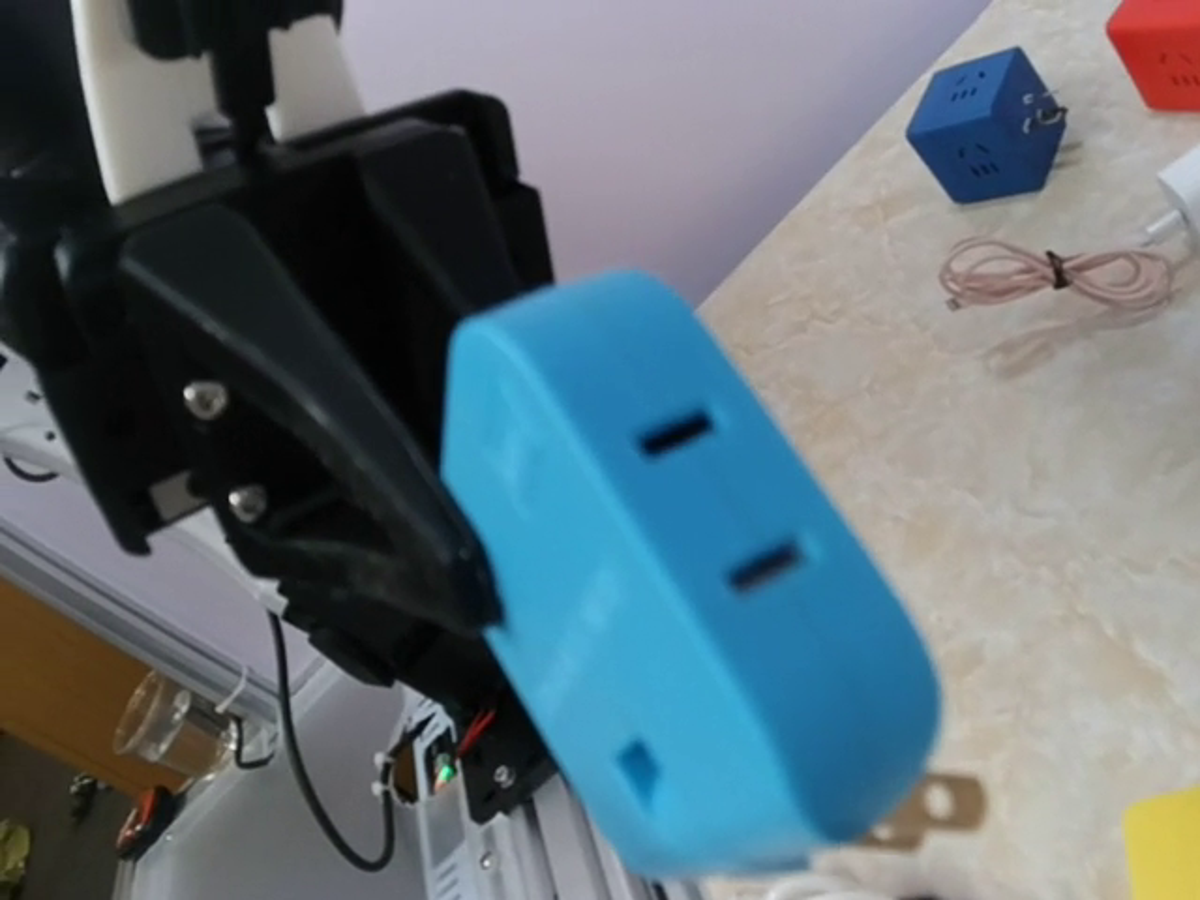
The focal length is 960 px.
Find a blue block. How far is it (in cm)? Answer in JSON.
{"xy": [719, 666], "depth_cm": 6.4}
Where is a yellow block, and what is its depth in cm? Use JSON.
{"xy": [1165, 824], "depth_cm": 18.4}
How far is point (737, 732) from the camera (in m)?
0.07
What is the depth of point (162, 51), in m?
0.13
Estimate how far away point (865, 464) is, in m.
0.47
